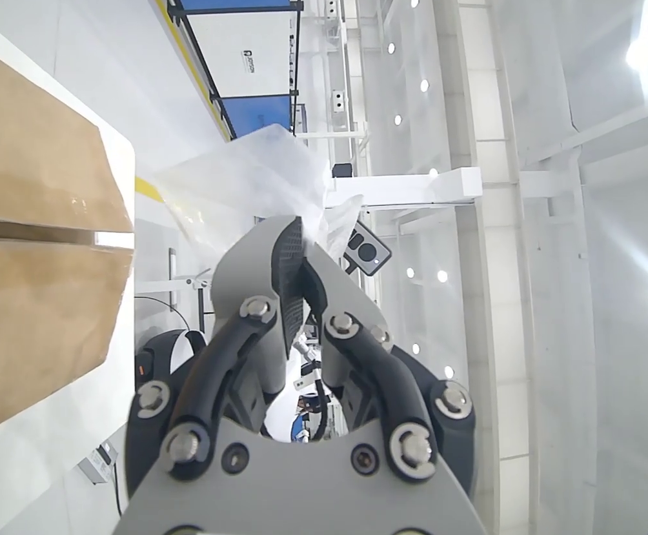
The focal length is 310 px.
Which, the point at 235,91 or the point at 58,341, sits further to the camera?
the point at 235,91

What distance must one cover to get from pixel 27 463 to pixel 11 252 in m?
0.380

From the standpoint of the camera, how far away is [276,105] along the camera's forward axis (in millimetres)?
3897

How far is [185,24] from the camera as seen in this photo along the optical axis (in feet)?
7.896

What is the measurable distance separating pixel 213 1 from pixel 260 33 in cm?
50.1

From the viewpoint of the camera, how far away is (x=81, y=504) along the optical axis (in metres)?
1.222

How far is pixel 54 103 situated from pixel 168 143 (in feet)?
8.261

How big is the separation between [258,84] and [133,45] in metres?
1.882

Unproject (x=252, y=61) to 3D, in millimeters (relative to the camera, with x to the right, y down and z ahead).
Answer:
(-743, -2147, 2968)

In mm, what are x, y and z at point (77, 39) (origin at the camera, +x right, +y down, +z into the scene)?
(-1156, -1066, 1212)

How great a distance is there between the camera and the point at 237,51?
9.194ft

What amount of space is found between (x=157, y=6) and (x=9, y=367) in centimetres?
294.2

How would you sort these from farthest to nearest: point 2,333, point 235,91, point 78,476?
point 235,91, point 78,476, point 2,333

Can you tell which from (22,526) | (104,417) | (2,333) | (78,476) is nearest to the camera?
(2,333)

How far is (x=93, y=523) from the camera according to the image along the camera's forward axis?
1283mm

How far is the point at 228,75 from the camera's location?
3.164 meters

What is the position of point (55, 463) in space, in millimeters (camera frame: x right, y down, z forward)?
(-379, 281, 407)

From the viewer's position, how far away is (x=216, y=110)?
3.767 m

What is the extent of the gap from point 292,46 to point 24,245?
3.398 metres

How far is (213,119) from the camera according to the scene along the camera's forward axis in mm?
3714

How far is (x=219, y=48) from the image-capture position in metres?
2.732

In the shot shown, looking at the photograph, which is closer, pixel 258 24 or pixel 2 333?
pixel 2 333

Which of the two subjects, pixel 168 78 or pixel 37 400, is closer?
pixel 37 400
